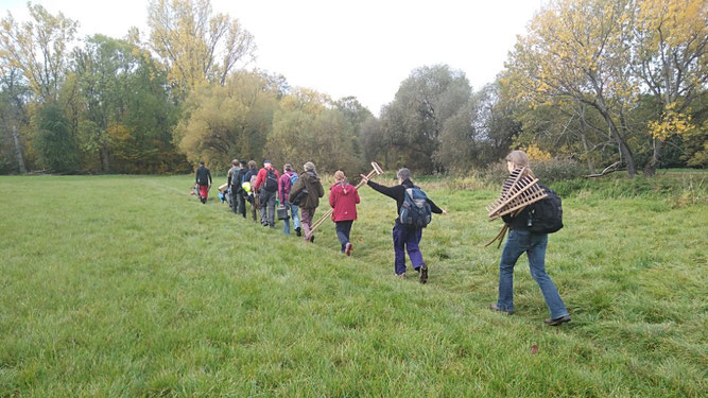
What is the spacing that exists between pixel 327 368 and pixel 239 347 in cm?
84

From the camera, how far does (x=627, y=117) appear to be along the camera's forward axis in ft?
50.4

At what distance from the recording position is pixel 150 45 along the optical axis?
43.5 m

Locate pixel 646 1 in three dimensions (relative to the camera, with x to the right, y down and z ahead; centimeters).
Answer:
(1000, -674, 1201)

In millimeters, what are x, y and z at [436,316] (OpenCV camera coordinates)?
(888, 1264, 3773)

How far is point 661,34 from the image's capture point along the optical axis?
12.6 metres

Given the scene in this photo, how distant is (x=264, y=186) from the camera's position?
10008 mm

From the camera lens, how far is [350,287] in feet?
15.5

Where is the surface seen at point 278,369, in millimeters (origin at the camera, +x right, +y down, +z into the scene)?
(-578, 1310, 2695)

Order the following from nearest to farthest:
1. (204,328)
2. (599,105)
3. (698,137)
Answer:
(204,328) < (599,105) < (698,137)

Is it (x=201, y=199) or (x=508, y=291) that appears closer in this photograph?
(x=508, y=291)

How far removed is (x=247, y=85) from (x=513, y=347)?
39.2 m

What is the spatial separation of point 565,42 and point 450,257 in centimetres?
1075

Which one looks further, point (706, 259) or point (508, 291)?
point (706, 259)

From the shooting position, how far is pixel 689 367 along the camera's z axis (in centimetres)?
306

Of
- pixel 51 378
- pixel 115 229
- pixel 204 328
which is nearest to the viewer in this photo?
pixel 51 378

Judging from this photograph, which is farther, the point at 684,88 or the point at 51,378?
the point at 684,88

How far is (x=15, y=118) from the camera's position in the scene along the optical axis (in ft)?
145

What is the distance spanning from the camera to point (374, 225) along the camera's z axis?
10438 millimetres

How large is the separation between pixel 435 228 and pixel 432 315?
19.2ft

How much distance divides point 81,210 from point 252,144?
27.5 metres

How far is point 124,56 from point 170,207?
4784 centimetres

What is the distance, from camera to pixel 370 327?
11.4 feet
